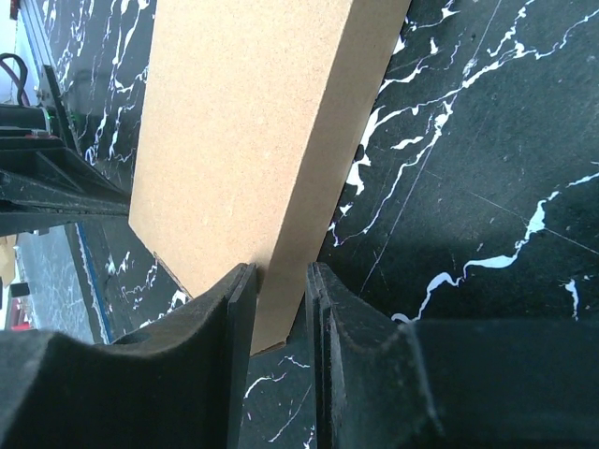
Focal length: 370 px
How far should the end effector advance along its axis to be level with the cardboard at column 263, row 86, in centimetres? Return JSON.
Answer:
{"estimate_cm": 4.5}
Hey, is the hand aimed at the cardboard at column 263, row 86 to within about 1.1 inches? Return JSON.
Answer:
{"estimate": false}
